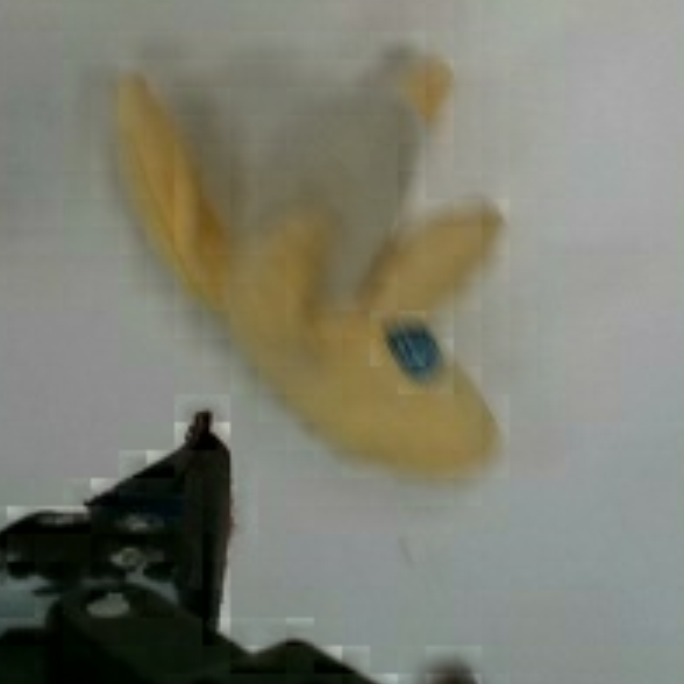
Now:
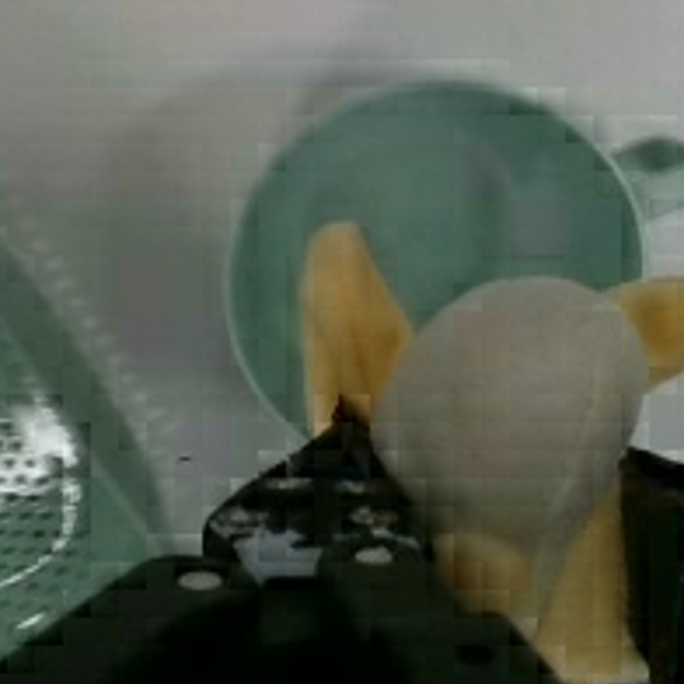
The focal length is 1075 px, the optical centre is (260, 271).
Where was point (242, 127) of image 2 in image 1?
out of view
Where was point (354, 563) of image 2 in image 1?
on the gripper
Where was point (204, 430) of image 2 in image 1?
out of view
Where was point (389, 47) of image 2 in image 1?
out of view
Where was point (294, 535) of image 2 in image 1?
on the gripper
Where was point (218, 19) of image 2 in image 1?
out of view
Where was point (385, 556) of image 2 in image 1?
on the gripper
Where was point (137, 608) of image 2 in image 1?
on the gripper
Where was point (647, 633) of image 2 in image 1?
on the gripper
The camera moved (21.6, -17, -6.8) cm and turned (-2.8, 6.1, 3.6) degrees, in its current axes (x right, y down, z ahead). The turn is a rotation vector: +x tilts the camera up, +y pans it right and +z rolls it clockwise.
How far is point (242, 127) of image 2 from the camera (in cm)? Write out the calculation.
In image 1: out of view, so can't triangulate
Estimated depth ≈ 39.4 cm
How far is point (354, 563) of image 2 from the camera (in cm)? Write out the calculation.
In image 1: it moves with the camera, so can't triangulate
Estimated depth ≈ 11.0 cm
